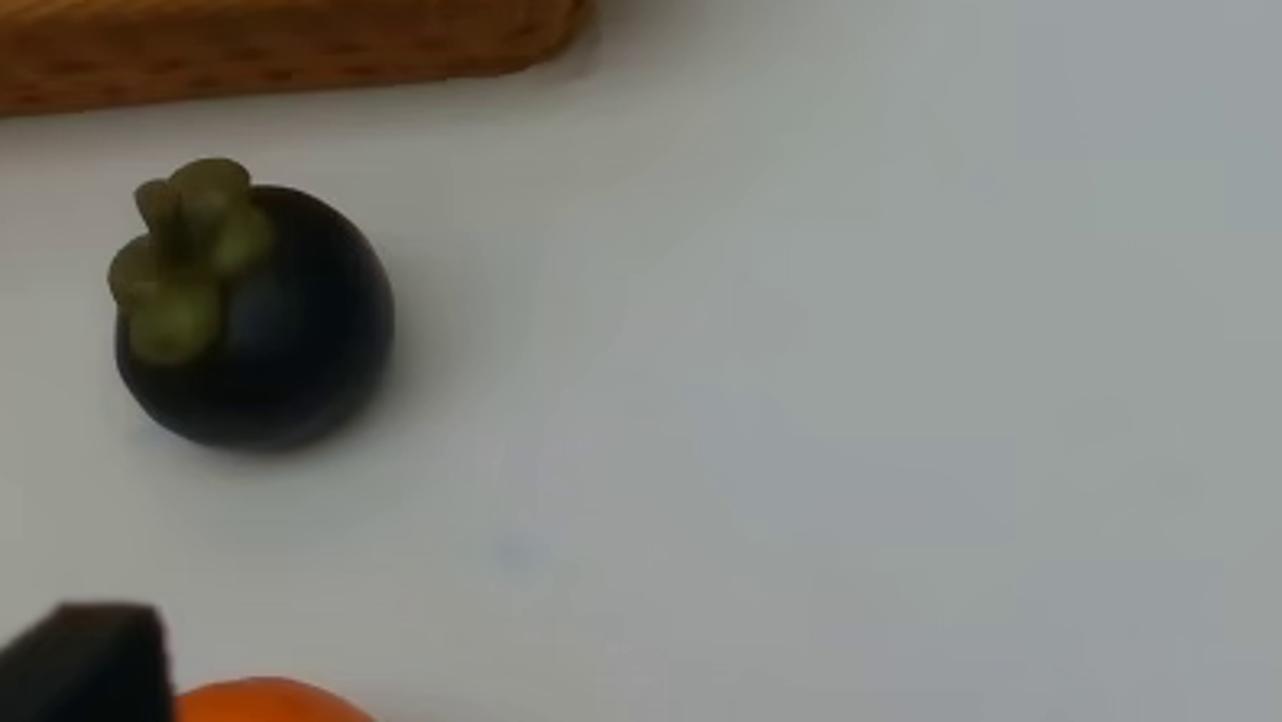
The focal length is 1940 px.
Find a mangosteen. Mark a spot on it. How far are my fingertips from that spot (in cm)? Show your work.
Where the fingertips would meet: pixel (878, 691), depth ≈ 12.0 cm
Mangosteen: pixel (250, 293), depth ≈ 44.3 cm
Forward = object depth − fingertip depth = 44.3 − 12.0 = 32.3 cm
Right of the fingertips ≈ -12.9 cm
Down from the fingertips ≈ -0.8 cm
Distance = √(forward² + right² + down²) = √(32.3² + (-12.9)² + (-0.8)²) = 34.8 cm
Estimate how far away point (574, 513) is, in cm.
45.8
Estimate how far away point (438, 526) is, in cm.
46.0
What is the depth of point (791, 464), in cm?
46.3
